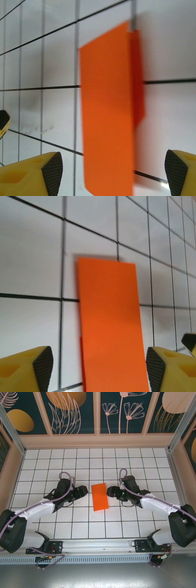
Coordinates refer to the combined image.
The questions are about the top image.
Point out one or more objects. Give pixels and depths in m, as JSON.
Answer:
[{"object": "darker under-layer", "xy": [138, 81], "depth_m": 0.177}, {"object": "paper", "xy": [108, 122], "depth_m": 0.181}]

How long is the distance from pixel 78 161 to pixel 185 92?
7.02 inches

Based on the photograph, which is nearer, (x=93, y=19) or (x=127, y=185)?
(x=127, y=185)

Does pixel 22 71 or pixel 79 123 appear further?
pixel 22 71

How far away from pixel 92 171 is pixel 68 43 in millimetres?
194

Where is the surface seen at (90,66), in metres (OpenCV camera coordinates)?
(-0.009, -0.041, 0.210)

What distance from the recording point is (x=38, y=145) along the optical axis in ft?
1.06

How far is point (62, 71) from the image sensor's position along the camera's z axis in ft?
0.90

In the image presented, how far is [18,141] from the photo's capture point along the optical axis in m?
0.39

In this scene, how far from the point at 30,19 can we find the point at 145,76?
0.989 ft

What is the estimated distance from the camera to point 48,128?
0.30 metres

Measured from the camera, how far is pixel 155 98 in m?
0.16

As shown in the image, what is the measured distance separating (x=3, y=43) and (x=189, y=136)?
1.646 ft

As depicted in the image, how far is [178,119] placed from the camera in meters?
0.15

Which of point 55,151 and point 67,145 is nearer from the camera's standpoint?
point 67,145

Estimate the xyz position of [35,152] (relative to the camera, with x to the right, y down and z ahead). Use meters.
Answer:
(-0.125, 0.111, 0.332)

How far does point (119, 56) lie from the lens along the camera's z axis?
173mm

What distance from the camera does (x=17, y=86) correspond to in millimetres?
396
